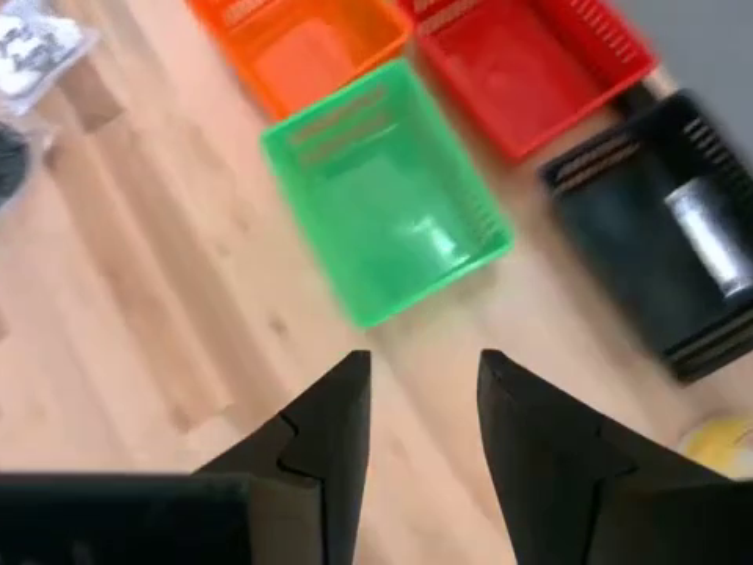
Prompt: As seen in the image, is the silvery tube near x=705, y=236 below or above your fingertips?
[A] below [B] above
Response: [B]

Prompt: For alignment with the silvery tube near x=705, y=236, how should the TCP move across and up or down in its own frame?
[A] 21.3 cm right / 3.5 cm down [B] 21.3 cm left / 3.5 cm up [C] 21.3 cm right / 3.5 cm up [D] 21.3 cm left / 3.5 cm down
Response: [A]

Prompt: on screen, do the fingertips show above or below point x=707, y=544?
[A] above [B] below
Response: [A]

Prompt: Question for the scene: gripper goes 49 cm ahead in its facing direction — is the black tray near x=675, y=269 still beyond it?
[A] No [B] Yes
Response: [A]

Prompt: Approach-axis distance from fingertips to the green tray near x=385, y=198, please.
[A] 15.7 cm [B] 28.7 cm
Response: [B]

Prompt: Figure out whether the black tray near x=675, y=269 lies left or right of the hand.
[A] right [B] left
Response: [A]

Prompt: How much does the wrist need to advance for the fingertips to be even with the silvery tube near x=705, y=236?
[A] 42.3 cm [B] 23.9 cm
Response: [B]

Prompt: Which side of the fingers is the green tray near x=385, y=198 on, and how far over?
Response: 0.5 cm left

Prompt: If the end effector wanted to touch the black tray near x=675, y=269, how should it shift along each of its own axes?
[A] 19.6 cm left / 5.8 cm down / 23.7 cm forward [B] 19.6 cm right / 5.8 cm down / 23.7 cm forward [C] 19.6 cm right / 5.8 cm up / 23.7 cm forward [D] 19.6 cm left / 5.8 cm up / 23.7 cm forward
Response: [B]

